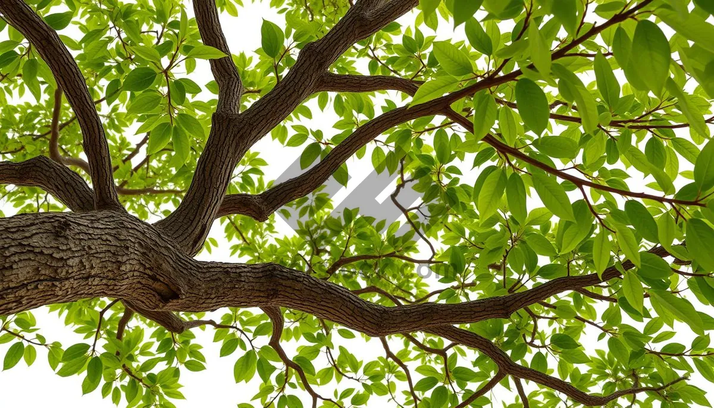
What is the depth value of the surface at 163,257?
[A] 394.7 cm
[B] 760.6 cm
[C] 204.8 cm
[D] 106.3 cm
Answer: D
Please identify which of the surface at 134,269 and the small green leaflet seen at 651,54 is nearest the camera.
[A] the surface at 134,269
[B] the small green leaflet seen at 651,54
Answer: B
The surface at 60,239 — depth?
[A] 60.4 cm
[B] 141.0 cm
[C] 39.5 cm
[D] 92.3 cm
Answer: D
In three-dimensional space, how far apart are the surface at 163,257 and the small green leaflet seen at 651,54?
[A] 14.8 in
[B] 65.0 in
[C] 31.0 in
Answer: C
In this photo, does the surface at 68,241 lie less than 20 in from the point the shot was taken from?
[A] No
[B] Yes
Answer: A
